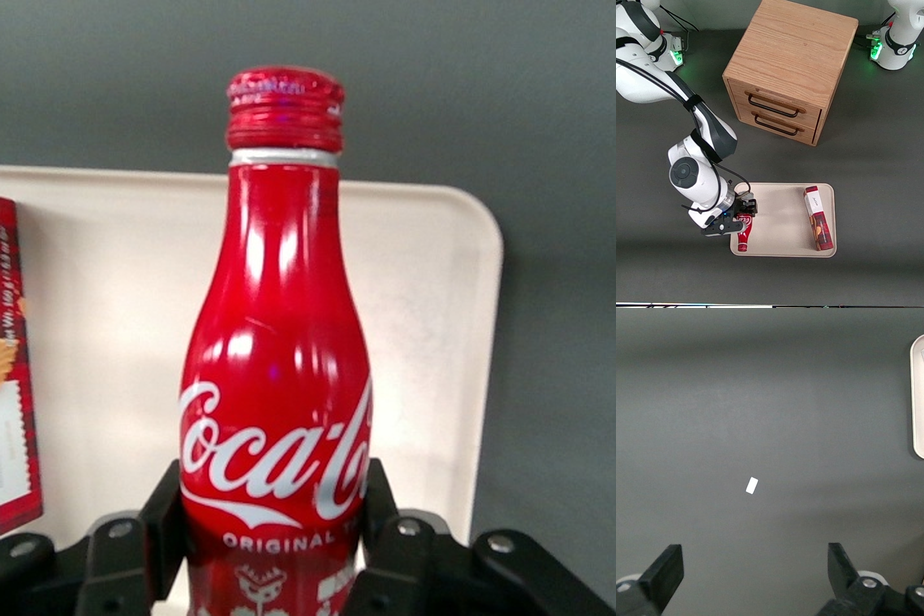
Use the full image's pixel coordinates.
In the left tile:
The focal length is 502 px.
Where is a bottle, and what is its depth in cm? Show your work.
Pixel: (278, 376)
Edge pixels: (190, 345), (365, 345)
Size in the image = 365 − 190 = 175 px
Actual size ≈ 4.1 cm
Distance = focal length × actual size ÷ size in the image = 502 × 4.1 ÷ 175 = 11.8 cm
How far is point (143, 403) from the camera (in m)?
0.31
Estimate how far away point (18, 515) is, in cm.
30.5
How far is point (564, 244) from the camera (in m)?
0.26
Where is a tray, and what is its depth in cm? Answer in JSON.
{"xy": [425, 339], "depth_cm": 27.2}
